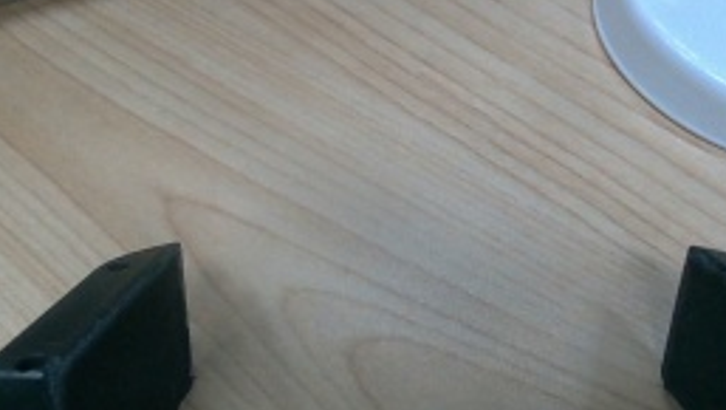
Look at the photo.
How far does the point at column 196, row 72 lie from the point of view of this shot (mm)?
Approximately 136 mm.

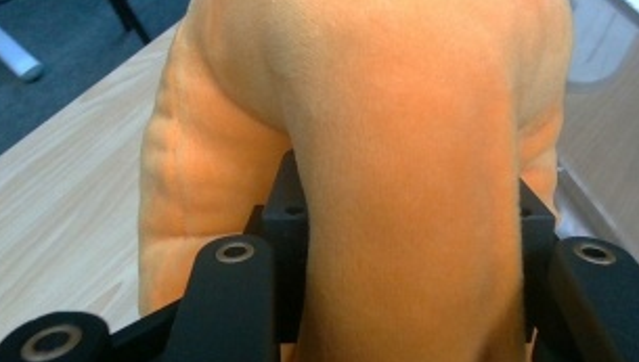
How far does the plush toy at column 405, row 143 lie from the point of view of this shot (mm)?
Approximately 65 mm.

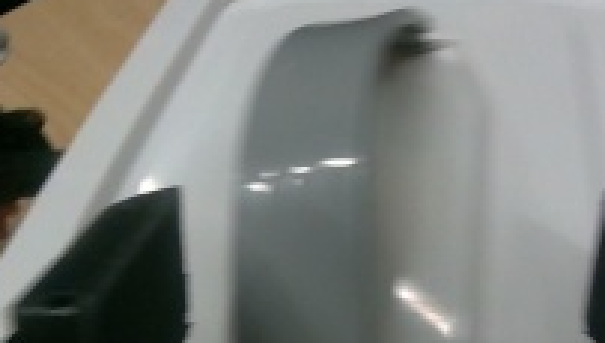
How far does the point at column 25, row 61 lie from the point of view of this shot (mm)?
Approximately 461 mm.

